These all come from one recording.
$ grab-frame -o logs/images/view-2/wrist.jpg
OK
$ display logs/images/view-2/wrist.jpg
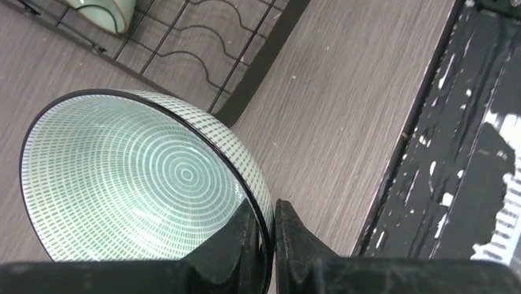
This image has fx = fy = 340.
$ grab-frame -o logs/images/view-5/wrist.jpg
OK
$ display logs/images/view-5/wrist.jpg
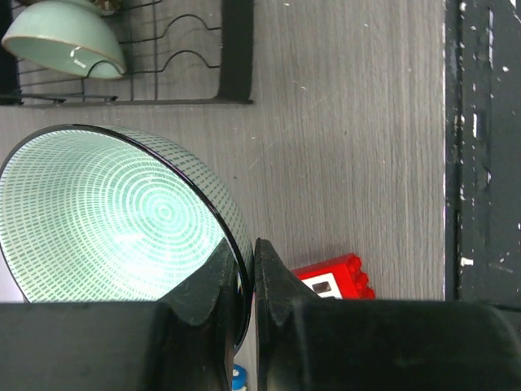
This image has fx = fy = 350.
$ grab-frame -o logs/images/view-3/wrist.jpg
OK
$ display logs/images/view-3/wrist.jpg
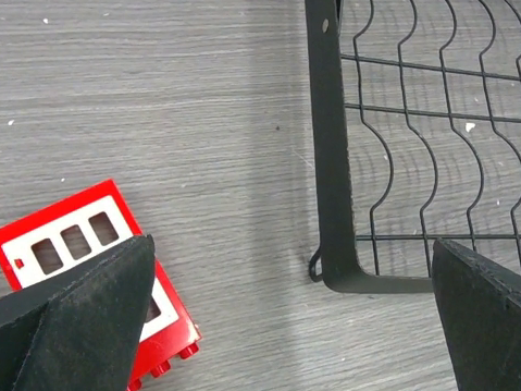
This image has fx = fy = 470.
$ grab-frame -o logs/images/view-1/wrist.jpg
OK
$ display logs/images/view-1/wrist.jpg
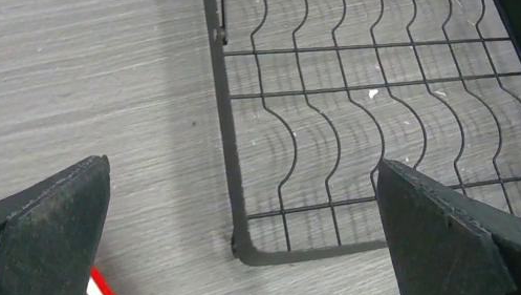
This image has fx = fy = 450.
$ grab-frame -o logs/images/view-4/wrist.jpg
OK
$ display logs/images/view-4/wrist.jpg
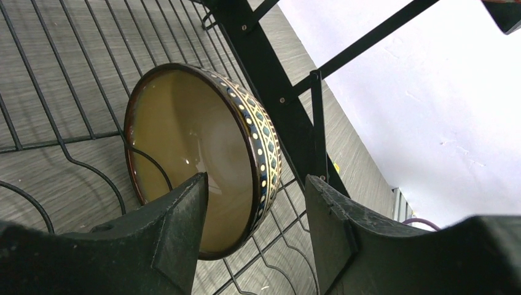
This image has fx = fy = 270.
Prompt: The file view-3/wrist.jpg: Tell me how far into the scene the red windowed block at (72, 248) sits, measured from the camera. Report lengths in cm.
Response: 23.7 cm

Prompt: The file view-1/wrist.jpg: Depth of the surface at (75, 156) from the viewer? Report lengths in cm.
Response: 32.3 cm

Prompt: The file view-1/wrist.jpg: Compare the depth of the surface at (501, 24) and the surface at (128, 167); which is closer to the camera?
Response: the surface at (128, 167)

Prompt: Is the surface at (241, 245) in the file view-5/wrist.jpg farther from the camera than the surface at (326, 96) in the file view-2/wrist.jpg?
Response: no

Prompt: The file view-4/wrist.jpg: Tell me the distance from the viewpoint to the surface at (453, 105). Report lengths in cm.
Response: 52.3 cm

